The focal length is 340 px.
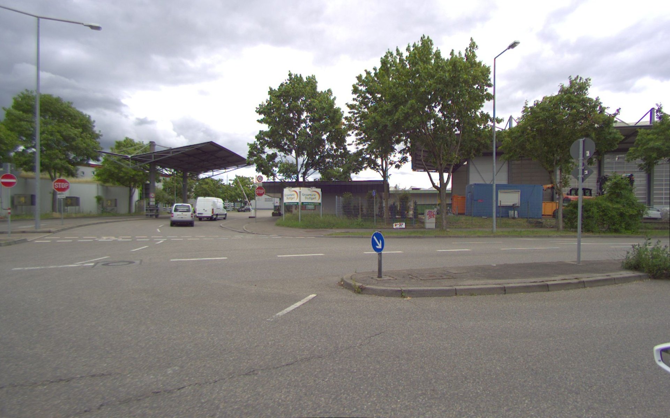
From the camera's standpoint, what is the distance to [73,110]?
38.5 meters

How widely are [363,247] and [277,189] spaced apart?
24.1 m

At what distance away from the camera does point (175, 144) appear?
3737 cm

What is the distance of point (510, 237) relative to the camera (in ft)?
63.3

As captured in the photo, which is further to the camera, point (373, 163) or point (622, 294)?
point (373, 163)

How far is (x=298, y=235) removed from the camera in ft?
58.7

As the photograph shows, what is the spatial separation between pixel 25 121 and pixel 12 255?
1398 inches

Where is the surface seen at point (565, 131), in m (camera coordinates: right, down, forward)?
(15.34, -5.17, 23.15)

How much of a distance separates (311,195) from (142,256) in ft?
60.6

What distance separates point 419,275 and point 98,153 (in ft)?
152

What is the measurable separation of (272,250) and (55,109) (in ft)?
134

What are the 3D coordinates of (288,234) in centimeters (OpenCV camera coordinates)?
(-267, 121, 1851)

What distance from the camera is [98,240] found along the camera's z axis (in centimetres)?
1330

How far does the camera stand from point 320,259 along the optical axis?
968 cm

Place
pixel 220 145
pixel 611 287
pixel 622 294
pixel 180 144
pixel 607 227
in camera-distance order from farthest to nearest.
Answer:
pixel 220 145, pixel 180 144, pixel 607 227, pixel 611 287, pixel 622 294

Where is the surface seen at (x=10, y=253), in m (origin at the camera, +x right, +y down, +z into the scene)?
(-9.19, 1.12, 9.64)

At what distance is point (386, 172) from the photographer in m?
28.0

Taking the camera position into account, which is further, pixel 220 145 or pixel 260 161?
pixel 220 145

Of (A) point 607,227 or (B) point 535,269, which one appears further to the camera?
(A) point 607,227

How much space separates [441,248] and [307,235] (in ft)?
26.4

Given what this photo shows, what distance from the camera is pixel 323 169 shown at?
101 ft

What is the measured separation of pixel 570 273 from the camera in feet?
24.1

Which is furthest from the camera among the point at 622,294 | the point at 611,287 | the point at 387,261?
the point at 387,261
